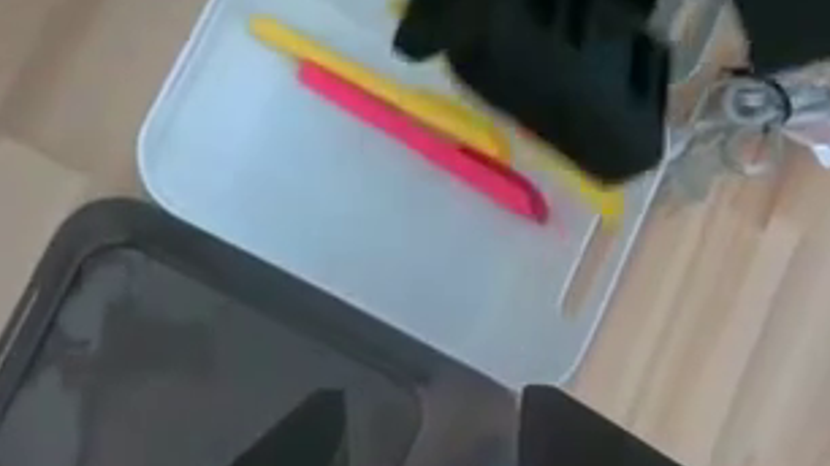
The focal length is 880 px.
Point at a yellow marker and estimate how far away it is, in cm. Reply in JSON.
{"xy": [438, 109], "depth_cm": 41.5}
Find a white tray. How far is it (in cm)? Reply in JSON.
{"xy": [269, 169], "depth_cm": 40.3}
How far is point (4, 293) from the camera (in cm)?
37.4
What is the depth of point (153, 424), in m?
0.39
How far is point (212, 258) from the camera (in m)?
0.36
